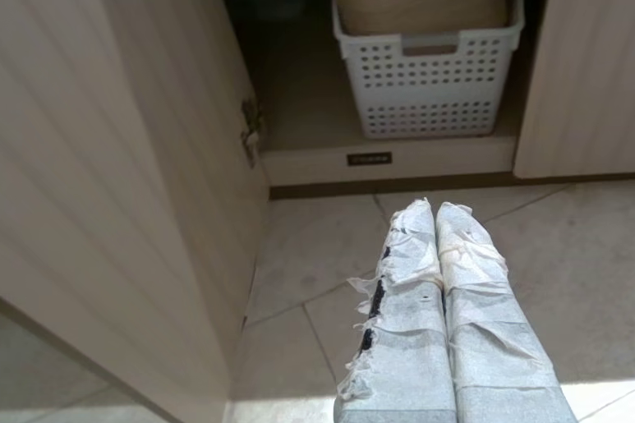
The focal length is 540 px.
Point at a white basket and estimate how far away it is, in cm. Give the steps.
Position in the image: (426, 94)
Edges: (350, 79), (515, 48)
Apparent size = √((515 − 350)² + (79 − 48)²) = 168 px
Actual size ≈ 24.0 cm
Distance = focal length × actual size / apparent size = 540 × 24.0 / 168 = 77.1 cm
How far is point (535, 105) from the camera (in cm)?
73.9
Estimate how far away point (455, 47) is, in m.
0.735
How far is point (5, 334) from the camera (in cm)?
82.3
